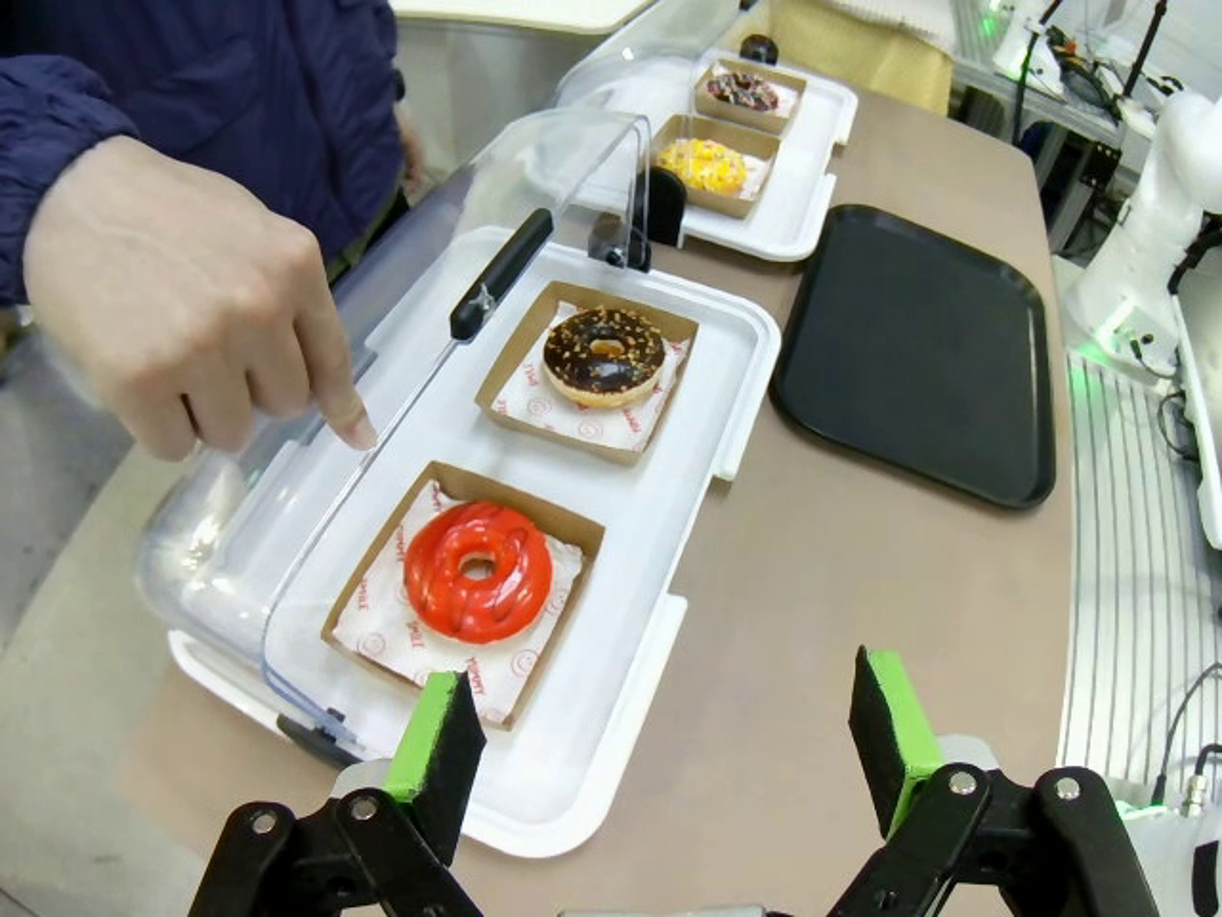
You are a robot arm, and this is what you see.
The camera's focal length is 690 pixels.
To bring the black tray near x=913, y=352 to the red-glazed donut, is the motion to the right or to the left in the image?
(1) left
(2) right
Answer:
1
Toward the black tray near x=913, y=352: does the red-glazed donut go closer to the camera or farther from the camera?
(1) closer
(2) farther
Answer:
2
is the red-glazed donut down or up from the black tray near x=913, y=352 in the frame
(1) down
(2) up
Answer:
1
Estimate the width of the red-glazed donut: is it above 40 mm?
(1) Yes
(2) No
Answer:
1
